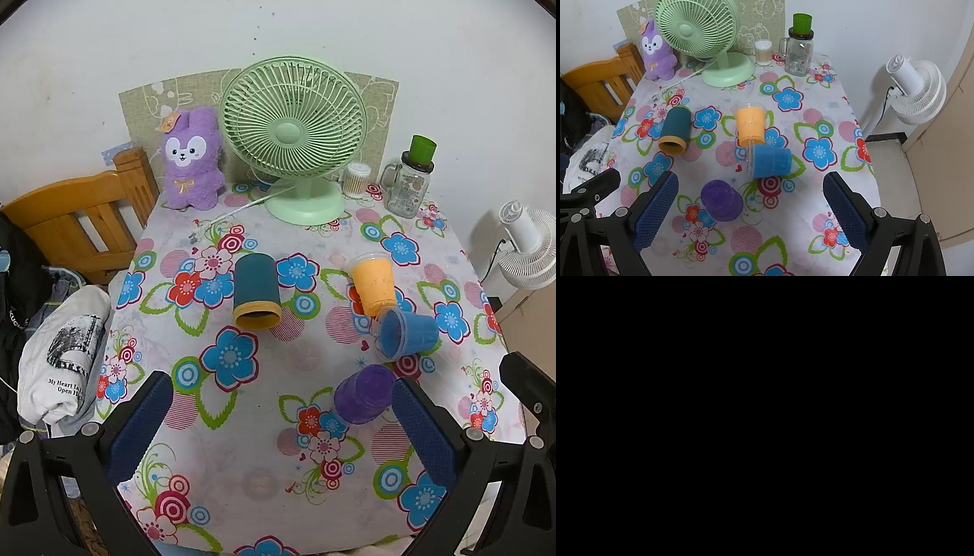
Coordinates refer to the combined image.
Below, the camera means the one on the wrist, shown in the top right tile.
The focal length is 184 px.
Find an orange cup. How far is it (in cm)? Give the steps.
Position in the image: (749, 125)
Opposite edges: (736, 127), (764, 127)
Apparent size = 764 - 736 = 28 px
Physical size: about 6.0 cm
Distance = focal length * physical size / apparent size = 184 * 6.0 / 28 = 39.4 cm
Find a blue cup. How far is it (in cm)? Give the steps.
Position in the image: (770, 161)
Opposite edges: (768, 145), (771, 176)
Apparent size = sqrt((771 - 768)^2 + (176 - 145)^2) = 31 px
Physical size: about 5.8 cm
Distance = focal length * physical size / apparent size = 184 * 5.8 / 31 = 34.4 cm
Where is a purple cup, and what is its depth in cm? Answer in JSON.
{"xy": [721, 200], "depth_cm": 26.3}
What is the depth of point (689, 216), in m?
0.318
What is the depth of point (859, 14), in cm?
48.4
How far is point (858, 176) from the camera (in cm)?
33.6
